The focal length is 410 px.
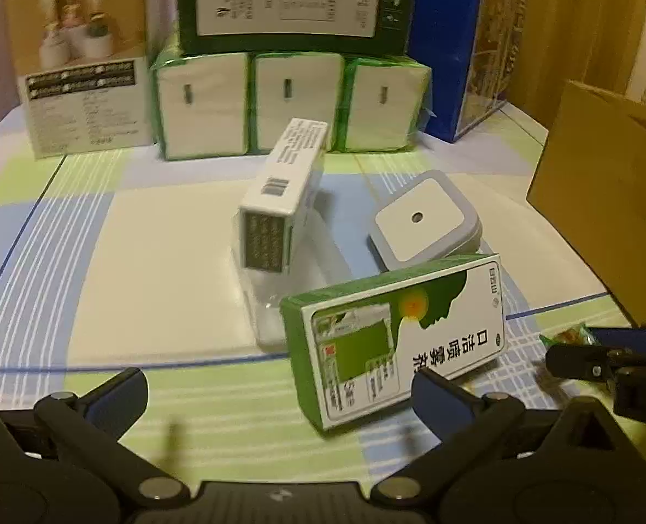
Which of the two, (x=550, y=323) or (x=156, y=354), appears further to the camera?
(x=550, y=323)

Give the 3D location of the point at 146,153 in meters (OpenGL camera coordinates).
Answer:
(-0.165, 0.104, -0.350)

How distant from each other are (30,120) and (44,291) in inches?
8.09

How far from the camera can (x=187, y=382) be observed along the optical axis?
190 mm

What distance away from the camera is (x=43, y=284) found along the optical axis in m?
0.220

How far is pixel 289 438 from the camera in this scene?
0.576ft

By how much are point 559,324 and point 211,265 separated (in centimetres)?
24.2

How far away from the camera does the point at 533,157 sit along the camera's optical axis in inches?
17.77

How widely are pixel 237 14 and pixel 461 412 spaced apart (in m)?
0.315

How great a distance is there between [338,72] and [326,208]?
0.414ft

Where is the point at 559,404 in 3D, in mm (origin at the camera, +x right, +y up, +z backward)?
(143, -82, -202)

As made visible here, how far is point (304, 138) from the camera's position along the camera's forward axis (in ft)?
0.816

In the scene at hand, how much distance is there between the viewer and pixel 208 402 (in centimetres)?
18.4

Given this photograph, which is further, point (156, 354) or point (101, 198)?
point (101, 198)

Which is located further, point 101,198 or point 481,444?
point 101,198

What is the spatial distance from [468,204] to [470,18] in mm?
249

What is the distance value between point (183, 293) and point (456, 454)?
19.7 centimetres

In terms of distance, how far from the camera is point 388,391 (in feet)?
0.579

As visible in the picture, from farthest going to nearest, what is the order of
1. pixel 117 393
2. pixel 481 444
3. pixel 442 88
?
1. pixel 442 88
2. pixel 117 393
3. pixel 481 444

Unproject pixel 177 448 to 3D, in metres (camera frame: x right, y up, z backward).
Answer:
(-0.064, -0.085, -0.163)

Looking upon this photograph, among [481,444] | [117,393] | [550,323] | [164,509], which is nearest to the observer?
[164,509]

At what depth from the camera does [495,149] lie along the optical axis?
44.8 centimetres

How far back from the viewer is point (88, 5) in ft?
0.829
